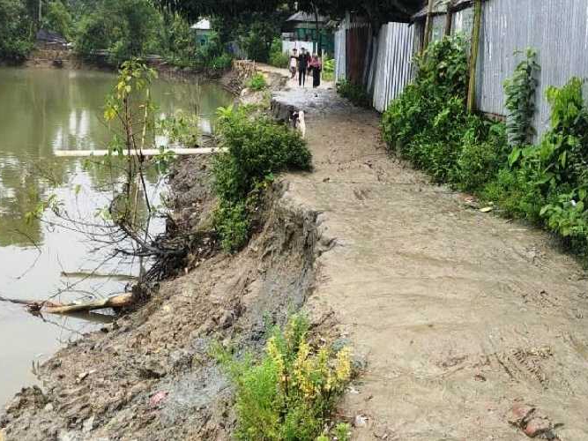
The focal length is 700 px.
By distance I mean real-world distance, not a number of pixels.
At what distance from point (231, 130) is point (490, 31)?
311 centimetres

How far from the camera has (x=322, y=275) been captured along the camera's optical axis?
4.96 meters

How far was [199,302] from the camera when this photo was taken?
22.0 ft

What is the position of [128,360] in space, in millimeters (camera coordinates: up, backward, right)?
(-1156, -5858, -1370)

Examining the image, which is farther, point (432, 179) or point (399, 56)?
point (399, 56)

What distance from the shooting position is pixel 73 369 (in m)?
6.20

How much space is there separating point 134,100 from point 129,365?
18.3m

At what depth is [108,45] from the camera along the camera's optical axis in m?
50.8

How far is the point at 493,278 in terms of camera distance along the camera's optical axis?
478 centimetres

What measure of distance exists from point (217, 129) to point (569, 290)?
19.2 ft

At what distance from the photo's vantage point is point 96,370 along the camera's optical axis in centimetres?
590

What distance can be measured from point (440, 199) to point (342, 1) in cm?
805

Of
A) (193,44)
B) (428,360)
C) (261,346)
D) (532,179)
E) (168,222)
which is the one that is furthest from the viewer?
(193,44)

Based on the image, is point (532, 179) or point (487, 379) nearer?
point (487, 379)

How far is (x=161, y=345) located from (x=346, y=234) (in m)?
1.82

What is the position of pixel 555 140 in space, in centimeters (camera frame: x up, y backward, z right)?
(65, -562, 212)

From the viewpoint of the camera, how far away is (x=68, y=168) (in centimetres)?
1542

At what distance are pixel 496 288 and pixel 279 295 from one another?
1.89m

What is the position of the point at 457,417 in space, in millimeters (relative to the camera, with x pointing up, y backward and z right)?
(-876, -3100, 729)

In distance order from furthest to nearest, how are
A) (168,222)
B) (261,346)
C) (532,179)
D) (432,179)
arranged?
(168,222) > (432,179) > (532,179) > (261,346)

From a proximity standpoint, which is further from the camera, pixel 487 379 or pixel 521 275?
pixel 521 275

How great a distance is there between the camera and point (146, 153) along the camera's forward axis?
9.23m

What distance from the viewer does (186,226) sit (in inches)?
387
